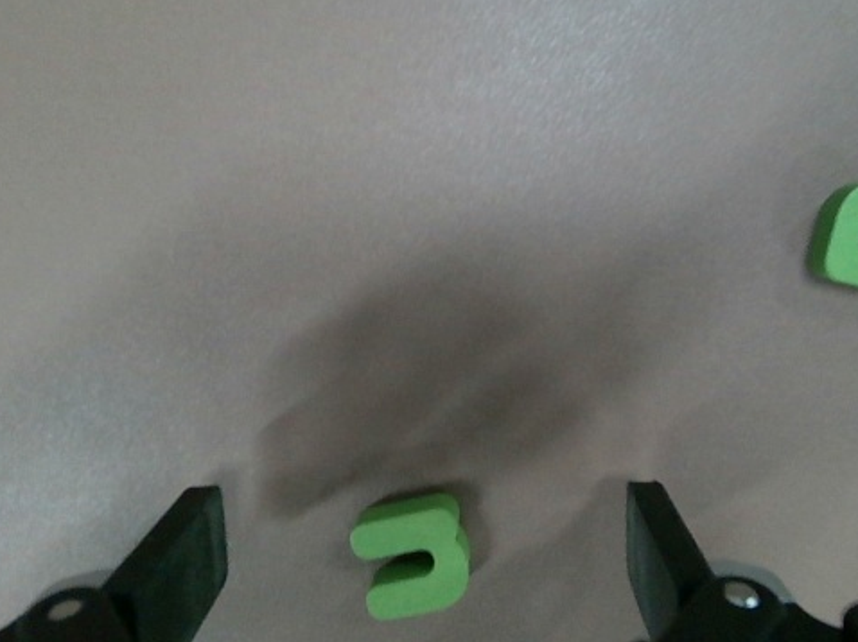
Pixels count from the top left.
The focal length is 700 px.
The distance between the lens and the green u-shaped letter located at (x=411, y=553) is 16 centimeters.
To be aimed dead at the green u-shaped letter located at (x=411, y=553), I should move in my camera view down.
